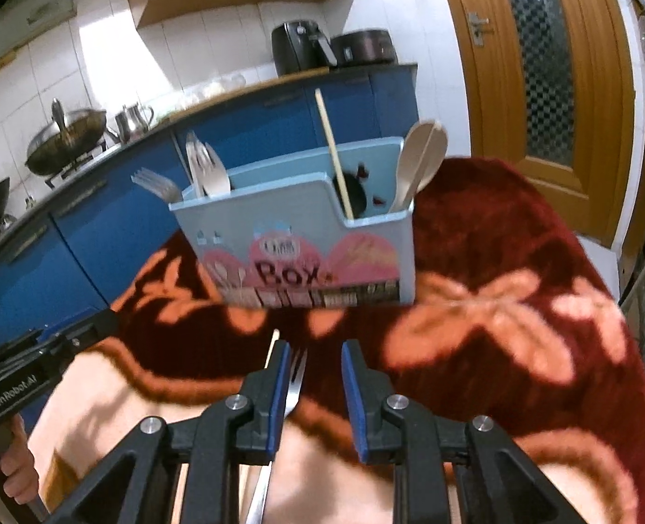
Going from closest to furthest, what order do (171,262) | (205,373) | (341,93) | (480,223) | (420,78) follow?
(205,373) < (480,223) < (171,262) < (341,93) < (420,78)

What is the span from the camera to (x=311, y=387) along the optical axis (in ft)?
0.567

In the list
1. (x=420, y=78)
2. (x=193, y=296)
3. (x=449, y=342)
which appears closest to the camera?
(x=449, y=342)

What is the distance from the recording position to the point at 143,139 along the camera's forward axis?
55.4cm

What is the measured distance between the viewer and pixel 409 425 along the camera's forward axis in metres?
0.066

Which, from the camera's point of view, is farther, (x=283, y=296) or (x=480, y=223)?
(x=480, y=223)

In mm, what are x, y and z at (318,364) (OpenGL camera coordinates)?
(-3, -70, -186)

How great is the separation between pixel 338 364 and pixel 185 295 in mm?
229

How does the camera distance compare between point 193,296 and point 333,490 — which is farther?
point 193,296

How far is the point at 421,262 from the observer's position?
260mm

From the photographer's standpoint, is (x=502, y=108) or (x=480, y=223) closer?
(x=480, y=223)

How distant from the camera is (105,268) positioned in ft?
1.917

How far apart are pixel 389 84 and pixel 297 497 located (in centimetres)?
141.9

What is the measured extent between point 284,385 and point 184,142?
0.749 metres

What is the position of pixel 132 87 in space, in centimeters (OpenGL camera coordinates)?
(-75.9, 72.6, -81.1)

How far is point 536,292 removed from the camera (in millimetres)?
194

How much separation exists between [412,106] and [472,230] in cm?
132.9

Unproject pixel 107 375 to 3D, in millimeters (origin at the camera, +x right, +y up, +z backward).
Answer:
(-222, -114, -216)

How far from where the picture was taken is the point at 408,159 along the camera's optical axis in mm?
177

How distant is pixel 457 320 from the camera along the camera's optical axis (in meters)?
0.186

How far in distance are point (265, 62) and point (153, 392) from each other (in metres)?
1.500

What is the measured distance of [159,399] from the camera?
0.612 feet
